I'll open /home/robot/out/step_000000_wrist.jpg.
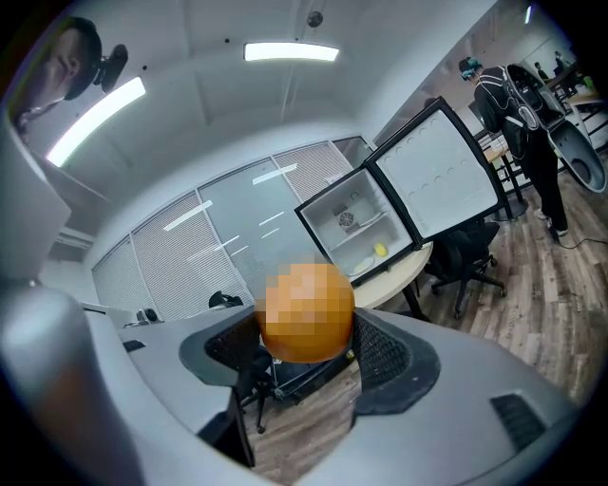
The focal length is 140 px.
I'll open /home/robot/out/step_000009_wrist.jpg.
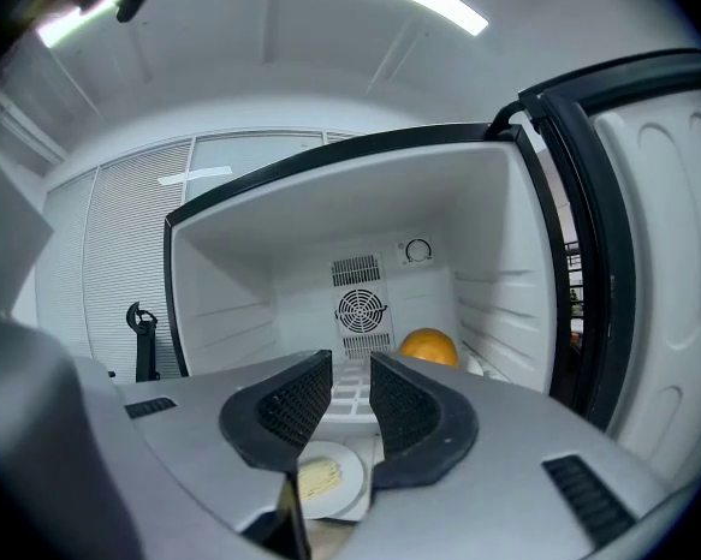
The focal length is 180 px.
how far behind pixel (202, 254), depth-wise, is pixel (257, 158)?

36.6 in

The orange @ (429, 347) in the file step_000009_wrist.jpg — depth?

7.2 in

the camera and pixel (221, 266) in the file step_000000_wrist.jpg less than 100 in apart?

Yes

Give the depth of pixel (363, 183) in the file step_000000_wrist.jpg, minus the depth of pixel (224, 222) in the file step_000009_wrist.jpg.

21.3 in

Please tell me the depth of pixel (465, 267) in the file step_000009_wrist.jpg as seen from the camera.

9.4 in

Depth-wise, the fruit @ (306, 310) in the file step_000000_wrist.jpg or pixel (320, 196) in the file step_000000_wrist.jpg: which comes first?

The fruit @ (306, 310) in the file step_000000_wrist.jpg

